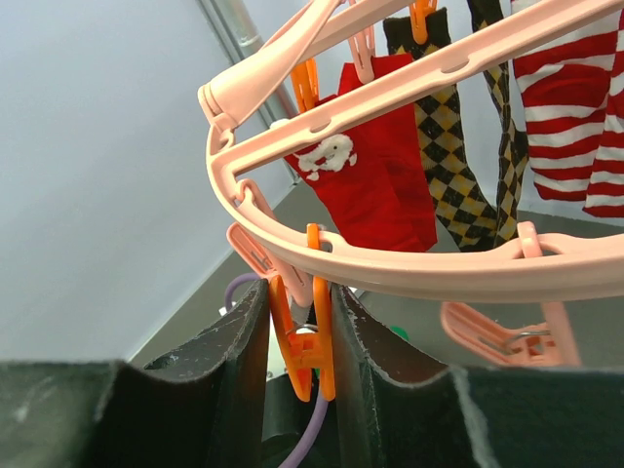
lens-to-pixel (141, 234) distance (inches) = 28
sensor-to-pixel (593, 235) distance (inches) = 20
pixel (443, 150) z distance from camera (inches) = 15
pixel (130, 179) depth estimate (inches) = 27
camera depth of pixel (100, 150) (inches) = 25
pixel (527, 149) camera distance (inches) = 16
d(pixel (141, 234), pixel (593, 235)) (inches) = 29
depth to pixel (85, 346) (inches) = 27
